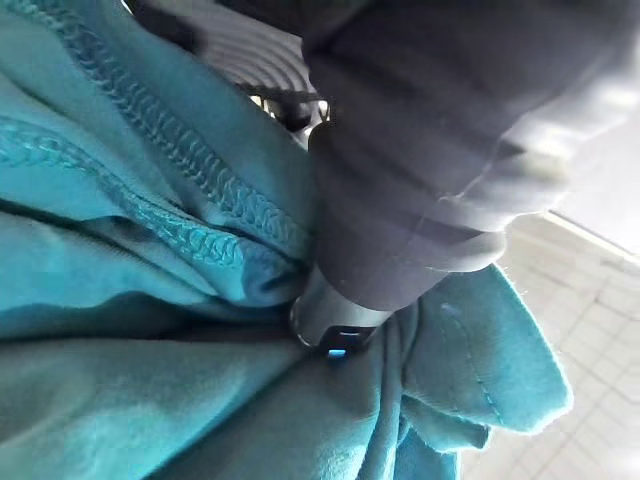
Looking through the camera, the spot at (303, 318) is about 8.0 cm away.
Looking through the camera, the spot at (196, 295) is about 7.4 cm away.
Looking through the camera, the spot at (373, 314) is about 7.6 cm away.
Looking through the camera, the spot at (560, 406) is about 6.8 cm away.
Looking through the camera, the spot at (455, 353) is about 7.5 cm away.
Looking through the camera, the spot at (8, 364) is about 5.5 cm away.
